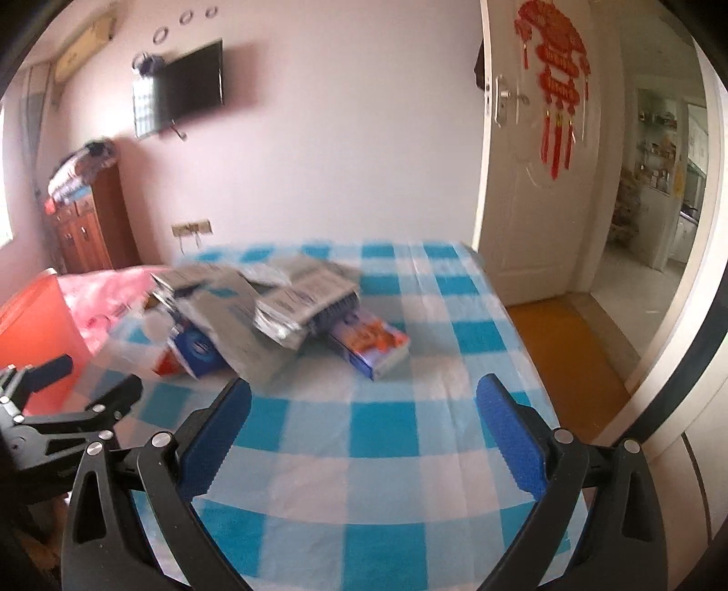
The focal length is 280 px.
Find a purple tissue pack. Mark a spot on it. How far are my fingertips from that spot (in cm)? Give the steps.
Where the fingertips would meet: at (369, 378), depth ≈ 12.9 cm
Purple tissue pack: at (369, 343), depth ≈ 26.5 cm
Ahead = object depth − fingertip depth = 26.5 − 12.9 = 13.6 cm
Right of the fingertips ≈ 0.1 cm
Down from the fingertips ≈ 0.4 cm
Straight-line distance = √(ahead² + right² + down²) = √(13.6² + 0.1² + 0.4²) = 13.6 cm
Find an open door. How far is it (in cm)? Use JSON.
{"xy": [537, 173], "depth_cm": 94.7}
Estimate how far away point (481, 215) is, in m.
1.020
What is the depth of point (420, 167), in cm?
129.8
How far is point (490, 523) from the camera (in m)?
0.139
